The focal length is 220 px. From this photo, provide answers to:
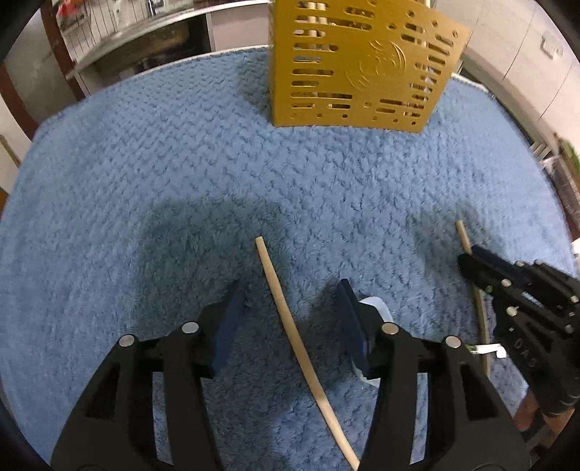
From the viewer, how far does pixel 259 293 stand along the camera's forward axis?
0.12 m

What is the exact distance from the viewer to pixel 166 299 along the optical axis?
0.385ft

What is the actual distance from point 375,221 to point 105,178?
23.3cm

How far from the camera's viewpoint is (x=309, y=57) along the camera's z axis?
0.12m

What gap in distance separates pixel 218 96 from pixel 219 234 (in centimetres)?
15.7

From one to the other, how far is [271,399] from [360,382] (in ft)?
0.17

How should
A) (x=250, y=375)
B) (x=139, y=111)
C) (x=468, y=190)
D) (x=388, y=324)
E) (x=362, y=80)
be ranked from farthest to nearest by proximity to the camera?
(x=139, y=111) > (x=468, y=190) > (x=362, y=80) > (x=250, y=375) > (x=388, y=324)

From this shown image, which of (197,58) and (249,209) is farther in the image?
(197,58)

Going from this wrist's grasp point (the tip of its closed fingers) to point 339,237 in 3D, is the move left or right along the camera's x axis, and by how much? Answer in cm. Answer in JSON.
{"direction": "right", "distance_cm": 3.1}

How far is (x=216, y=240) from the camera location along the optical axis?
13.4cm

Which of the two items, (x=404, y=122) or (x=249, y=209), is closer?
(x=249, y=209)

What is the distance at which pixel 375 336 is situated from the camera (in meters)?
0.07

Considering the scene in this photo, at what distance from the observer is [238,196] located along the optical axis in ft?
0.48

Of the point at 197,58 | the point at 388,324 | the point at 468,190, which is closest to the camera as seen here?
the point at 388,324

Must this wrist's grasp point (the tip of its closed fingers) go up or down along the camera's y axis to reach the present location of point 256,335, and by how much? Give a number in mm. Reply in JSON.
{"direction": "down", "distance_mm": 23}

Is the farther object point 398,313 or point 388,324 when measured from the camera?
point 398,313

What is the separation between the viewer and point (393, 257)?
13.5cm

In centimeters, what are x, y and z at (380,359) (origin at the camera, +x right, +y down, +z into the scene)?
(3.2, 4.5, 6.4)

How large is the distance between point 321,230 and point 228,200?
64 mm

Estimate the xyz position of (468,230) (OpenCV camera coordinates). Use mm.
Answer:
(154, 0, 147)

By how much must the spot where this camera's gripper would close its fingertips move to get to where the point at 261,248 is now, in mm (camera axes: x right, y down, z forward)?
(-16, -25, 0)

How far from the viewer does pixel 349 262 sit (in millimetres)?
133

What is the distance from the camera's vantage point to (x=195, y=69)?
224mm

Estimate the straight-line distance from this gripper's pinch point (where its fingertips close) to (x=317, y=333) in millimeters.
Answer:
32

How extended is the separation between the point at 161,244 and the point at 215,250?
4.0cm

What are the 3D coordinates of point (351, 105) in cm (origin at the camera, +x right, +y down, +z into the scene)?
(5.1, -10.4, 15.9)

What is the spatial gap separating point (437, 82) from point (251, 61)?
0.23 metres
